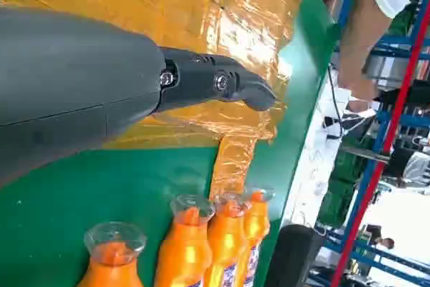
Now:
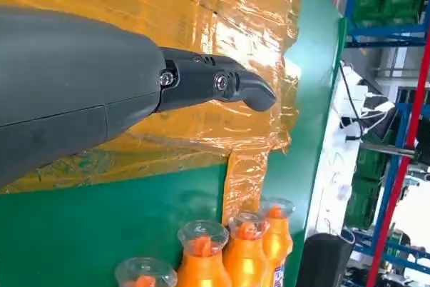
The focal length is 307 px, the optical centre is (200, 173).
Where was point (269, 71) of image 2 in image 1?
[264, 66]
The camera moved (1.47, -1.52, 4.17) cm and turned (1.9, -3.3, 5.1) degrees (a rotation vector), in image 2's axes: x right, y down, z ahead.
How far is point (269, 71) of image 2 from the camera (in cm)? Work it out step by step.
Match in image 1: (264, 66)
Lens distortion: small
Corrected for the turn = (264, 66) rotated by (-1.9, 3.3, -5.1) degrees = (272, 70)
Disparity in x = 272 - 269 = 3 px, too small to triangulate
Estimated depth ≈ 47.9 cm
